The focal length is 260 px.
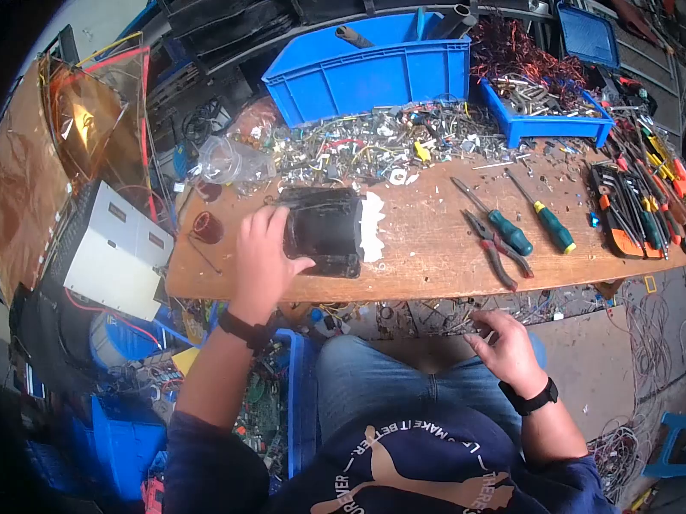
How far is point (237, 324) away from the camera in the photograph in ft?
0.990

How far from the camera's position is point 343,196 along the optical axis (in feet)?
1.198

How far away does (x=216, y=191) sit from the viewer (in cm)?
63.2

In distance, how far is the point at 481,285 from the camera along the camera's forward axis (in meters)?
0.362

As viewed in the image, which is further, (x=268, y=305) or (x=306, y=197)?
(x=306, y=197)

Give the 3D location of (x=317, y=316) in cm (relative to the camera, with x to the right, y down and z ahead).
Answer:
(-11.8, 26.4, 114.6)

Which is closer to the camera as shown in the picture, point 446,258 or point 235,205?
point 446,258

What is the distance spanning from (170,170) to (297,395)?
169.6 centimetres

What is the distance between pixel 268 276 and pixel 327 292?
13.4 cm

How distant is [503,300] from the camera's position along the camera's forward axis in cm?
94.4

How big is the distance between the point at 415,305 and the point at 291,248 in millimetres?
808

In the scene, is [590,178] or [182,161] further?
[182,161]

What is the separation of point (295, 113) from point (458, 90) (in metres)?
0.400

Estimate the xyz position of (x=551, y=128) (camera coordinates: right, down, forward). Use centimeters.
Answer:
(42.2, -27.3, 36.7)

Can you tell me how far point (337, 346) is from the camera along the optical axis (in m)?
0.629

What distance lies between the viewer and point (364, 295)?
41.1cm

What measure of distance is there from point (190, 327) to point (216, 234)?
610 millimetres

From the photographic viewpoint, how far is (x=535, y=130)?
0.375 metres

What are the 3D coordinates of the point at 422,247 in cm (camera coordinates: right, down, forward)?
(12.9, -1.6, 41.4)

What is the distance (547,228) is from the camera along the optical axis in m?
0.342

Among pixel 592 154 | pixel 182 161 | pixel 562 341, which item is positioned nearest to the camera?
pixel 592 154

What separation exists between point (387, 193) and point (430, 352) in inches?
25.25

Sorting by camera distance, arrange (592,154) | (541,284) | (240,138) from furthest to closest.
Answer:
(240,138) → (592,154) → (541,284)
